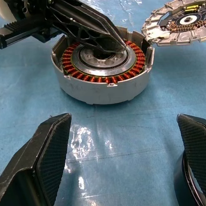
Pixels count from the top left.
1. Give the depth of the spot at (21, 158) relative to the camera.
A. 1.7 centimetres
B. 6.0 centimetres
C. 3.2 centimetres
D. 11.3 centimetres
B.
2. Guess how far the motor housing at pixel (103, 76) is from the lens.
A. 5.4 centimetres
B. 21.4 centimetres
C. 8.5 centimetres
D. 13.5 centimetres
D.
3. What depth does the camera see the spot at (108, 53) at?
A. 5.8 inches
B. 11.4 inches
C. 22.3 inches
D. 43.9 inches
A.
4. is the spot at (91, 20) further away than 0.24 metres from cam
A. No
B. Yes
A.
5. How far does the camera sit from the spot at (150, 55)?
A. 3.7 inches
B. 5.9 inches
B.
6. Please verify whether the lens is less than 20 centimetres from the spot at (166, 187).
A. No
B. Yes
B.
